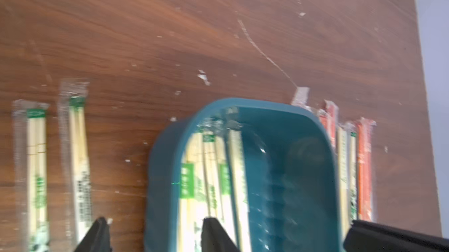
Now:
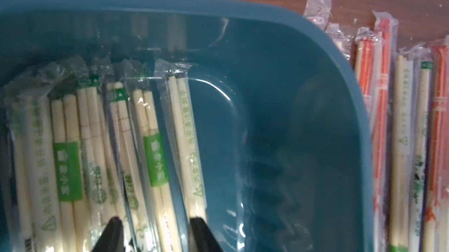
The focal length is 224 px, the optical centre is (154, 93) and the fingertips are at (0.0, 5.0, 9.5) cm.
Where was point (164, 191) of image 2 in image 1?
[228, 198]
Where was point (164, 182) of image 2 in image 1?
[228, 193]
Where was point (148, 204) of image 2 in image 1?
[221, 205]
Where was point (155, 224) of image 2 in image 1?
[224, 218]
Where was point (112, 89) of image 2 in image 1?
[207, 134]
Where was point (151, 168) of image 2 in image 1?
[223, 183]
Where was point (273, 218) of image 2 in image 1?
[280, 217]
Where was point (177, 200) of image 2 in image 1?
[233, 205]
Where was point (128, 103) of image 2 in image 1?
[214, 144]
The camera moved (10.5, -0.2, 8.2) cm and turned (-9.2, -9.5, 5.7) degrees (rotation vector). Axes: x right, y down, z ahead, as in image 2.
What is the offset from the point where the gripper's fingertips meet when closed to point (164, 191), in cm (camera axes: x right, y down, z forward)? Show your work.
Same point in image 1: (228, 198)
Lens distortion: small
Corrected for the turn = (228, 198) rotated by (9.2, 9.5, -5.7) degrees = (275, 153)
Parallax in x = 275 - 164 = 111 px
Pixels from centre = 275 - 154 = 121 px
Depth = (focal length * move right - pixels from centre * move ahead) / parallax = (224 * 10.5 - 121 * 8.2) / 111 = (2352 - 992.2) / 111 = 1359.8 / 111 = 12.3 cm
Right of the camera: about 0.6 cm
Down from the camera: about 5.0 cm
From the fingertips = (right, down, depth) - fingertips = (0.6, 5.0, 12.3) - (0.0, 5.0, 9.5) = (0.6, 0.0, 2.8) cm
Is that point where the fingertips would close? no
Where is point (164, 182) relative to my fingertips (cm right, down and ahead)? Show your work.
Same point in image 1: (228, 193)
Lens distortion: small
Corrected for the turn = (228, 193) rotated by (9.2, 9.5, -5.7) degrees = (275, 148)
Parallax in x = 275 - 164 = 111 px
Pixels from centre = 275 - 154 = 121 px
Depth = (focal length * move right - pixels from centre * move ahead) / parallax = (224 * 10.5 - 121 * 8.2) / 111 = (2352 - 992.2) / 111 = 1359.8 / 111 = 12.3 cm
Right of the camera: about 0.6 cm
Down from the camera: about 4.6 cm
From the fingertips = (right, down, depth) - fingertips = (0.6, 4.6, 12.3) - (0.0, 5.0, 9.5) = (0.6, -0.4, 2.8) cm
Is that point where the fingertips would close? no
